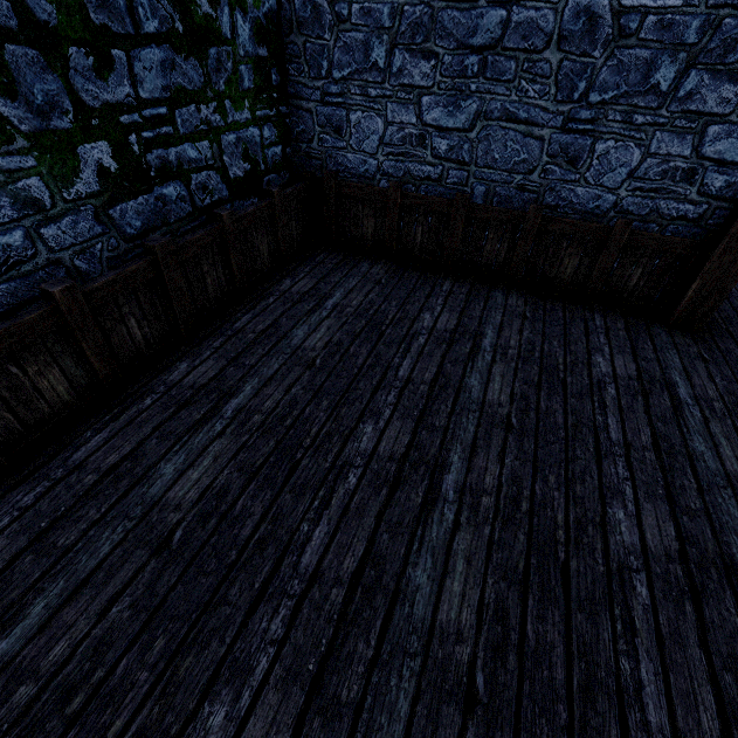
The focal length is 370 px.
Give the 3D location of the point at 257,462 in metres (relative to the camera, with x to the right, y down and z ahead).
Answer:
(-0.87, 0.74, 2.94)

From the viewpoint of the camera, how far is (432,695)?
193cm

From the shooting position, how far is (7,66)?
241 cm

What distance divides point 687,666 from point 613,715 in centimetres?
56

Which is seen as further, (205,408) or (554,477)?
(205,408)

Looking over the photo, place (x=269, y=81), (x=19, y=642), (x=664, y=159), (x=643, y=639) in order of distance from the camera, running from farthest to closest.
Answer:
1. (x=269, y=81)
2. (x=664, y=159)
3. (x=643, y=639)
4. (x=19, y=642)

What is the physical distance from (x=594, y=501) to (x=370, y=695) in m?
2.05

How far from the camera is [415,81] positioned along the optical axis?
14.6 ft

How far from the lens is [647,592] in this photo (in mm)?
2362

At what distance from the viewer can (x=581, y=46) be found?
149 inches

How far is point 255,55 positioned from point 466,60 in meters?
2.40

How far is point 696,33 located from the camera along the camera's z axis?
11.4 feet

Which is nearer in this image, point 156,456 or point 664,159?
point 156,456

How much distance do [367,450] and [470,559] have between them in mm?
1089

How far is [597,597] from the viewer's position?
233cm

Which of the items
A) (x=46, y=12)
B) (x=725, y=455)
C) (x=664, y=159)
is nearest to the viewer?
(x=46, y=12)

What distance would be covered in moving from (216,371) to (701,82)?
549 cm

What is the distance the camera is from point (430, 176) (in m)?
5.01

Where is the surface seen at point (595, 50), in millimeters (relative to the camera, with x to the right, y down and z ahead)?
(2272, -3183, 3770)

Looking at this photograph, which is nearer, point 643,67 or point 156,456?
point 156,456

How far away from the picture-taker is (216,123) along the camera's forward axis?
4086 mm

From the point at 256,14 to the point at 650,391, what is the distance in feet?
19.3

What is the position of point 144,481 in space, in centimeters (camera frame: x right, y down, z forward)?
(-166, 83, 276)
